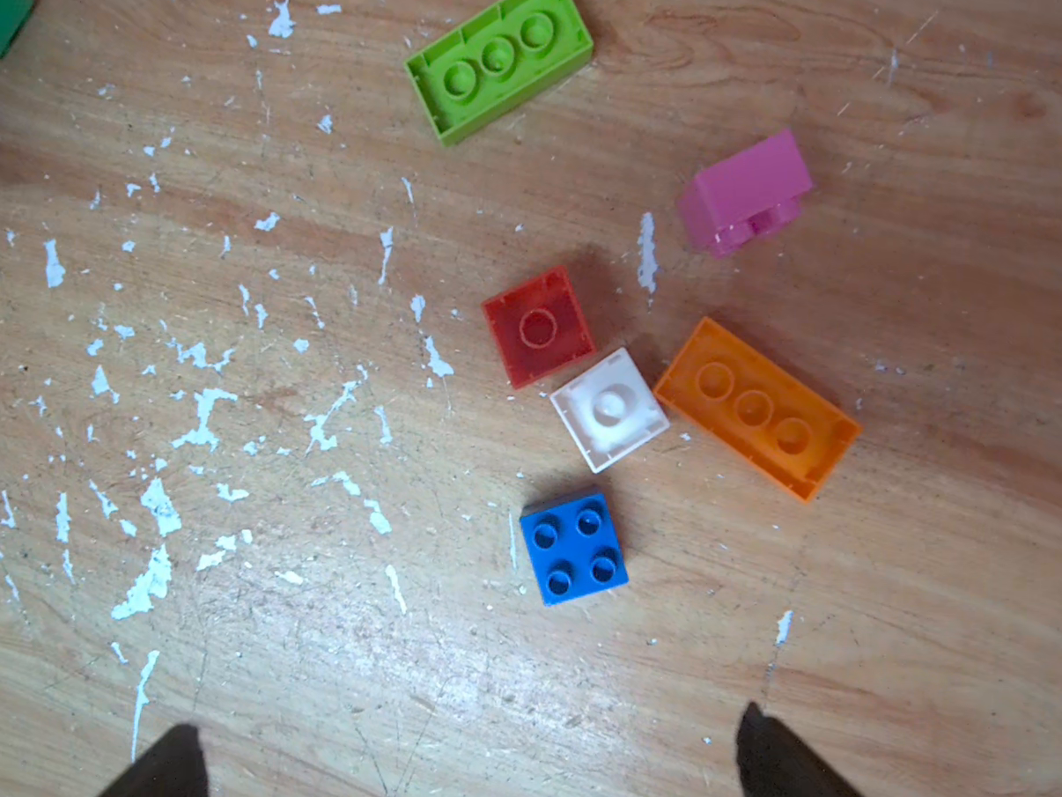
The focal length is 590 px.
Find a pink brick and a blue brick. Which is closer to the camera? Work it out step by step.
Pink brick: at (741, 195), depth: about 19.1 cm
Blue brick: at (571, 536), depth: about 21.4 cm
Depths: 19.1 < 21.4
Closer to the camera: pink brick
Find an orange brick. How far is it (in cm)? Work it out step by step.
Pixel: (723, 382)
Edges: (678, 353), (835, 465)
Size in pixels = sqrt((835 - 678)^2 + (465 - 353)^2) = 193 px
Real size: about 6.5 cm
Depth = focal length * real size / size in pixels = 590 * 6.5 / 193 = 19.9 cm
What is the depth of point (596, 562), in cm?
20.8
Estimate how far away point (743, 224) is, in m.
0.194
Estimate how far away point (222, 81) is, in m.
0.249
